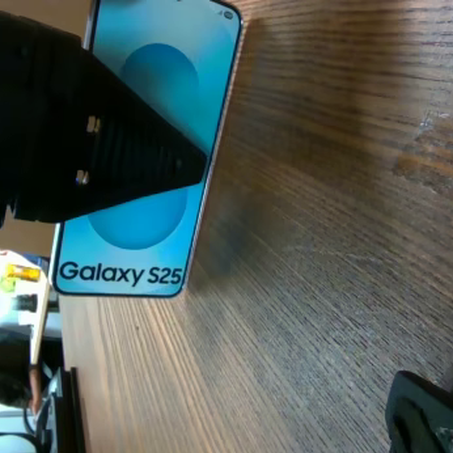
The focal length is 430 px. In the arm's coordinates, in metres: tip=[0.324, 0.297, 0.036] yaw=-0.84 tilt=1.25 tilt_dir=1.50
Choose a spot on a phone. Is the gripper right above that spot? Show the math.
Phone: at (164, 41)
Where the gripper would land: (357, 388)
Error right in the picture: about -0.045 m
Error up in the picture: about 0.138 m
Picture right, in the arm's axes = (cos(yaw), sin(yaw)) = (cos(-0.84), sin(-0.84)) = (0.667, -0.745)
Picture up, in the arm's axes = (-sin(yaw), cos(yaw)) = (0.745, 0.667)
Move = error right * picture right + error up * picture up = -0.045 * (0.667, -0.745) + 0.138 * (0.745, 0.667) = (0.073, 0.126) m
Target = tip + move = (0.324, 0.297) + (0.073, 0.126) = (0.397, 0.423) m
Distance to move = sqrt(0.073^2 + 0.126^2) = 0.146 m
Lined up (within 0.02 m)? 0.146 >= 0.02, so no
